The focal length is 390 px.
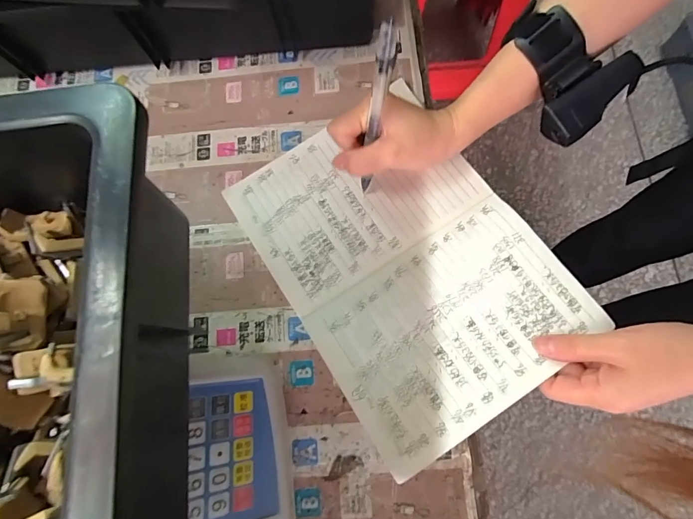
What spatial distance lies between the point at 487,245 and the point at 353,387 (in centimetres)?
15.5

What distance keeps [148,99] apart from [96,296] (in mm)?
332

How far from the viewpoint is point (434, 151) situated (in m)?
0.300

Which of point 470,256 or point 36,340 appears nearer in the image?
point 36,340

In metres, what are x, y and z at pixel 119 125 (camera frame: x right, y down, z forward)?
(-0.085, -0.050, 0.146)

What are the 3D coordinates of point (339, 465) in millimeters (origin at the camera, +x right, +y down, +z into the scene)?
(-6, 159, 301)

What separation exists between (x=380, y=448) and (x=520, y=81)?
0.287 metres

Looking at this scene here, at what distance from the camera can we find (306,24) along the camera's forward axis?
36.9 cm

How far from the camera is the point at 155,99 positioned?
1.275ft

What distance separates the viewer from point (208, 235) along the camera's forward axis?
1.153 feet

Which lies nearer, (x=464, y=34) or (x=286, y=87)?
(x=286, y=87)

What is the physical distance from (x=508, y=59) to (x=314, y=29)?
0.188 m

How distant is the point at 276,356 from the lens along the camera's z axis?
0.323 meters

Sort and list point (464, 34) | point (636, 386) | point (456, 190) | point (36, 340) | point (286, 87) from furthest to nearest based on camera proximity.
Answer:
1. point (464, 34)
2. point (286, 87)
3. point (456, 190)
4. point (636, 386)
5. point (36, 340)

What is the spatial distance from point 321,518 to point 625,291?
1.130 m

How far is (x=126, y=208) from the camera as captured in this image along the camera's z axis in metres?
0.145

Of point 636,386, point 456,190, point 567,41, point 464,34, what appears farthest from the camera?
point 464,34

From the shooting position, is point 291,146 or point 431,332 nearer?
point 431,332

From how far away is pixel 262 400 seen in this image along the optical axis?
27.6cm

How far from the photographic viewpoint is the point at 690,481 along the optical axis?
0.976 metres

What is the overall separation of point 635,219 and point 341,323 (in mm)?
554

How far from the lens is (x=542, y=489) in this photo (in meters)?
0.999

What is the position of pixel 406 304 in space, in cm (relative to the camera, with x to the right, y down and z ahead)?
(4.8, 3.6, 31.2)
